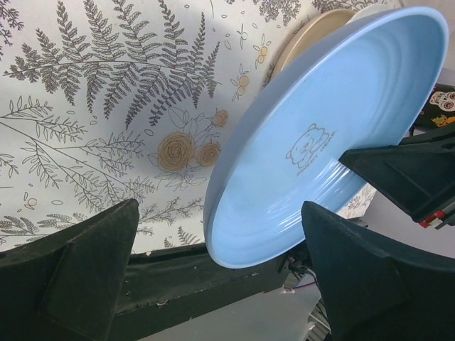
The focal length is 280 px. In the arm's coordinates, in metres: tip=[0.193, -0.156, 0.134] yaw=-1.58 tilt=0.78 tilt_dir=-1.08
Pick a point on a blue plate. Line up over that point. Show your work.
Blue plate: at (354, 92)
Where the gripper would land: (125, 139)
Offset right in the image: about 0.117 m
Offset up in the image: about 0.043 m
Image right, in the arm's axes = (cos(yaw), sin(yaw)) = (cos(-1.58), sin(-1.58)) = (-0.009, -1.000)
Image up, in the arm's axes = (-sin(yaw), cos(yaw)) = (1.000, -0.009)
Move = offset right * image right + offset up * image up = 0.117 * (-0.009, -1.000) + 0.043 * (1.000, -0.009) = (0.042, -0.117) m
Goal = tip + move = (0.193, -0.156) + (0.042, -0.117) = (0.235, -0.273) m
Length of the move = sqrt(0.042^2 + (-0.117)^2) = 0.124 m
Lined up before the move (within 0.02 m)? 0.124 >= 0.02, so no
